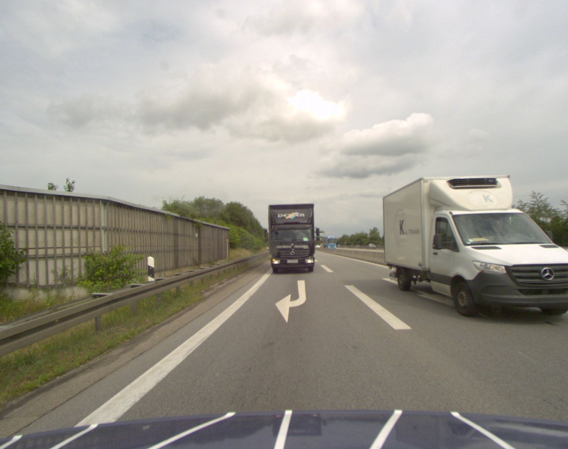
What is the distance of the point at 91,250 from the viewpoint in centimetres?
922

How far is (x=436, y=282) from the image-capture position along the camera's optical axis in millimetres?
7401

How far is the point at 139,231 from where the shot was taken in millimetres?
11640

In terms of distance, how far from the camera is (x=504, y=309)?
750 centimetres

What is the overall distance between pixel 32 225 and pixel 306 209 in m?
13.1

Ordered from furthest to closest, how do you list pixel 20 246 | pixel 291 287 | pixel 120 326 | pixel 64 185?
1. pixel 291 287
2. pixel 64 185
3. pixel 20 246
4. pixel 120 326

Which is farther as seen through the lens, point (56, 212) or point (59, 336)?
point (56, 212)

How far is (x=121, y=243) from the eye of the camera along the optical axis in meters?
10.4

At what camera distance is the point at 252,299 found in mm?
9770

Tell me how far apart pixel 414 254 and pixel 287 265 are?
8923mm

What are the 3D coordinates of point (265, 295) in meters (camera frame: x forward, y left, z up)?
(10.56, 0.57, -2.35)

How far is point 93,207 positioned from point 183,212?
6.39 meters

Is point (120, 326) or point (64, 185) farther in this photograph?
point (64, 185)

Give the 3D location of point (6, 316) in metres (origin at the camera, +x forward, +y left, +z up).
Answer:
(6.49, 5.54, -1.86)

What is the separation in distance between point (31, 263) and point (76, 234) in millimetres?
1271

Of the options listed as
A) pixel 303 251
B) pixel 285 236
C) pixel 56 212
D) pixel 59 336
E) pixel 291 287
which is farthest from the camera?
pixel 285 236

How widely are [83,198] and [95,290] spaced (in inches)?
101

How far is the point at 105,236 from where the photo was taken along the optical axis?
961 cm

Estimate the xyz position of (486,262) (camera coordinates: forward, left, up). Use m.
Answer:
(7.01, -4.47, -0.85)

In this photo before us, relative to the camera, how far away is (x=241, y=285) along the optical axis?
43.9 feet

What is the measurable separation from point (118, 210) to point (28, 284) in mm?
3227

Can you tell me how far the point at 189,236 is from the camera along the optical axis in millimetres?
17028

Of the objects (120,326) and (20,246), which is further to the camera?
(20,246)
